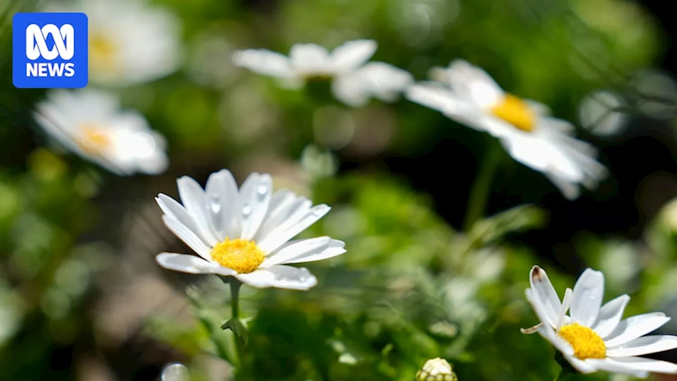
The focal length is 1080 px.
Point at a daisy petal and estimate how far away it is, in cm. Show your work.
Pixel: (306, 251)
Edge pixels: (261, 264), (345, 243)
Span in pixels = √((345 - 261)² + (264 - 243)²) = 87 px
True span ≈ 1.6 cm
Depth = focal length × true span / span in pixels = 1080 × 1.6 / 87 = 19.9 cm
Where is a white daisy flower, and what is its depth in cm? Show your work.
Pixel: (512, 125)
Edge pixels: (432, 72), (600, 179)
Span in pixels = √((600 - 432)² + (179 - 72)²) = 199 px
True span ≈ 4.7 cm
Depth = focal length × true span / span in pixels = 1080 × 4.7 / 199 = 25.5 cm
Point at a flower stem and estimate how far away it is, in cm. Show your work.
Pixel: (483, 183)
Edge pixels: (466, 231), (496, 139)
Span in pixels = √((496 - 466)² + (231 - 139)²) = 97 px
True span ≈ 2.4 cm
Depth = focal length × true span / span in pixels = 1080 × 2.4 / 97 = 26.7 cm
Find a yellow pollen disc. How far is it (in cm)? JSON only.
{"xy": [238, 255], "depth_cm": 19.8}
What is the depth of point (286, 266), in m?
0.195
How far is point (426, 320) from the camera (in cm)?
22.7
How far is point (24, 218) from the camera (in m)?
0.294
